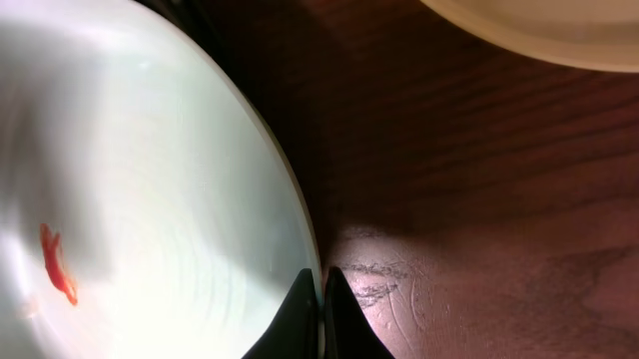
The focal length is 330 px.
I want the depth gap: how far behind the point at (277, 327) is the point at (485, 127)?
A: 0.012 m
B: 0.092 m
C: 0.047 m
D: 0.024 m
C: 0.047 m

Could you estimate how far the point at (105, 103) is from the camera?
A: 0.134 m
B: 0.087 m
A: 0.134 m

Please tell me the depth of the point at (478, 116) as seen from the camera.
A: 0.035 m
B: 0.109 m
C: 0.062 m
B: 0.109 m

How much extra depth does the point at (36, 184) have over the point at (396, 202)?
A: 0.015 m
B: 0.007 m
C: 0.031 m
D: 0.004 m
C: 0.031 m

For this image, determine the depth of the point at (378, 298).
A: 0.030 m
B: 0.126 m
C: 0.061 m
B: 0.126 m

